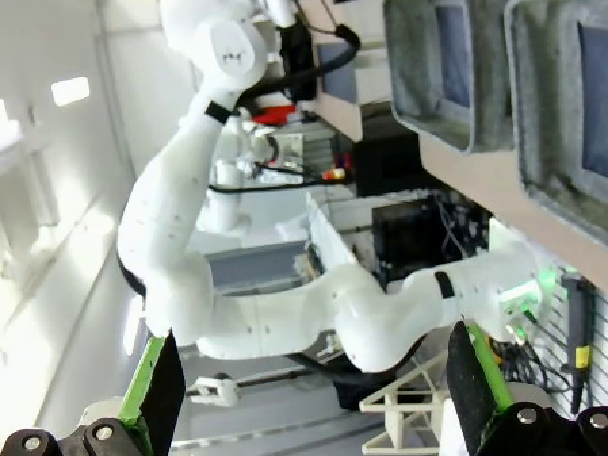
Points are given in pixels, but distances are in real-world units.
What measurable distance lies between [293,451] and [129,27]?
5.449 m

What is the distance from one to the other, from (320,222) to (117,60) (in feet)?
15.355

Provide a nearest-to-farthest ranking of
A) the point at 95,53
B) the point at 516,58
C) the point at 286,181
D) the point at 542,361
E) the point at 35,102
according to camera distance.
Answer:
the point at 516,58 < the point at 542,361 < the point at 286,181 < the point at 35,102 < the point at 95,53

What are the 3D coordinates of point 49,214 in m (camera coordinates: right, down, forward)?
(-1.845, -0.089, 3.289)

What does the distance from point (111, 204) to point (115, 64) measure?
220.1 centimetres

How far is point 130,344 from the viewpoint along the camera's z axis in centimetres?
472.8

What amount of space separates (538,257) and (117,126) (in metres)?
6.132

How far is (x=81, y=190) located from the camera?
4188 millimetres

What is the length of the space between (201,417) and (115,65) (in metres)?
4.625

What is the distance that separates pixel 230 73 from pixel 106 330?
12.933 feet

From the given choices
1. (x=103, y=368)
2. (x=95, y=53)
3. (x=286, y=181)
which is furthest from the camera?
(x=95, y=53)

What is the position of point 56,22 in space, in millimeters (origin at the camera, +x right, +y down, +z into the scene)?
(-2280, -1907, 3932)

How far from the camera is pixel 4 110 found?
108.22 inches

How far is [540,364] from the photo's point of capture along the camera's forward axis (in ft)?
2.784

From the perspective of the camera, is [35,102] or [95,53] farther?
[95,53]

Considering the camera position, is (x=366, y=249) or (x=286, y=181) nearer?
(x=286, y=181)

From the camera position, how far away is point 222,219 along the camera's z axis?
1833 millimetres

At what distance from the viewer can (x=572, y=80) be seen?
46.9 centimetres

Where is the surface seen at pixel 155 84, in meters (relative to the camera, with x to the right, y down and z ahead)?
(-1.967, -1.906, 6.214)

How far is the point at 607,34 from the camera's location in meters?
0.399

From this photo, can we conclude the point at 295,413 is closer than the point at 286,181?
No

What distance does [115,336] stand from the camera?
430.1 cm

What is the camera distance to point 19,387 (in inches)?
92.95
